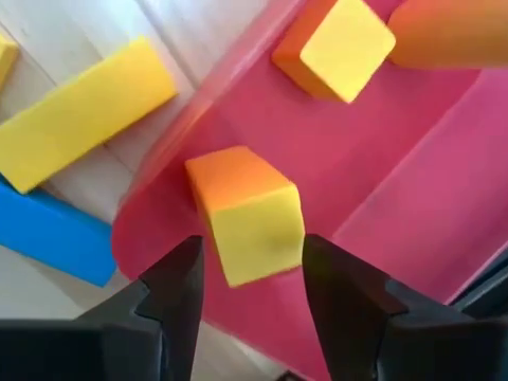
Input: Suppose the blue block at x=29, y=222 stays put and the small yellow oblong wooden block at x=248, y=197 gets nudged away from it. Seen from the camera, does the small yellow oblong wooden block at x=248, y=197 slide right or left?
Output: right
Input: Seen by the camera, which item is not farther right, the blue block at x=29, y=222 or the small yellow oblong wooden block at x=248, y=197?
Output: the blue block
